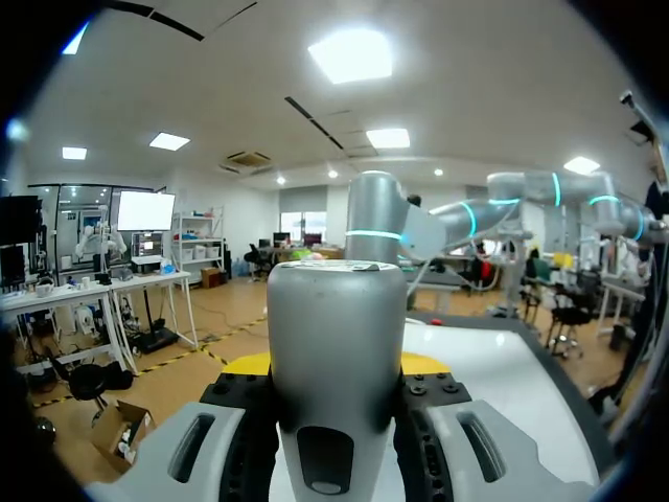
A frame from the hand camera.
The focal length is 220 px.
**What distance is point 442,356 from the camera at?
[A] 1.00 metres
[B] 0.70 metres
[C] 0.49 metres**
[C] 0.49 metres

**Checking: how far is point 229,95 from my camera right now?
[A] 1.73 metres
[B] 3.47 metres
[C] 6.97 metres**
[A] 1.73 metres

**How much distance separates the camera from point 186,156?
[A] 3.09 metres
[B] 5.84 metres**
[A] 3.09 metres

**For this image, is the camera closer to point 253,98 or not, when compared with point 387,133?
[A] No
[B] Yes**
[B] Yes

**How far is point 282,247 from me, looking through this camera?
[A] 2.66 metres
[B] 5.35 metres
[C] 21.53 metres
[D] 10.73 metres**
[B] 5.35 metres

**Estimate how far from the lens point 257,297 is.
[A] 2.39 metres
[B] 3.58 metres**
[B] 3.58 metres

